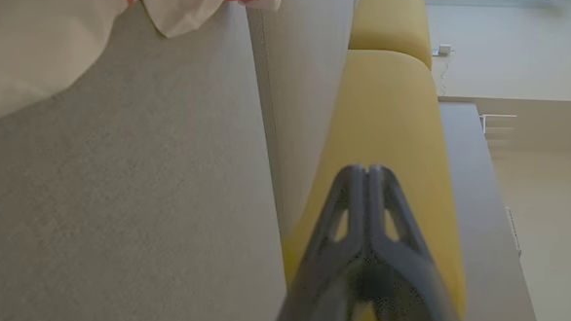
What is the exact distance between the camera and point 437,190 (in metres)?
1.04

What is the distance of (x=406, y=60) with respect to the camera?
153.1 centimetres

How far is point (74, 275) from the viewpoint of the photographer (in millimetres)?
217

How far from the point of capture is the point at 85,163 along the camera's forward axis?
0.706 ft

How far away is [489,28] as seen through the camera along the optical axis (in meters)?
2.44

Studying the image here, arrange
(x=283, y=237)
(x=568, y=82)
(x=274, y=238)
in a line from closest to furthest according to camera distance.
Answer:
1. (x=274, y=238)
2. (x=283, y=237)
3. (x=568, y=82)

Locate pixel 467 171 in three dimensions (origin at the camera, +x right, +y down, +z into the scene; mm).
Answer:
(600, 40, 1536)

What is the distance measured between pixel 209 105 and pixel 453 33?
234.2 cm

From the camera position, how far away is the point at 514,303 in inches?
44.89

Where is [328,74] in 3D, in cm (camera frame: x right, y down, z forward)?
(9.6, -19.5, 106.6)

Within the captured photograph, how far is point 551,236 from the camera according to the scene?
157.7 centimetres

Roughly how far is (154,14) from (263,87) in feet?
1.47

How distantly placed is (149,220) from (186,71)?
91 mm

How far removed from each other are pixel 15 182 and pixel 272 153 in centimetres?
59.8

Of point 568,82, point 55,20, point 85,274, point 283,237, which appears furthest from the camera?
point 568,82

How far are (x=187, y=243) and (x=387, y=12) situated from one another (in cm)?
171.6

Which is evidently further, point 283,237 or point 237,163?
point 283,237

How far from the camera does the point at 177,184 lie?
296 mm

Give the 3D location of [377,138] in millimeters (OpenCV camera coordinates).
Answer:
(224, -54, 1162)

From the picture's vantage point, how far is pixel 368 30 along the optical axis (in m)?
1.69

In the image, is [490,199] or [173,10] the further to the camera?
[490,199]

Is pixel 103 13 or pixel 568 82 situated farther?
pixel 568 82

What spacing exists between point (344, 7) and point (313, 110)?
0.47 m
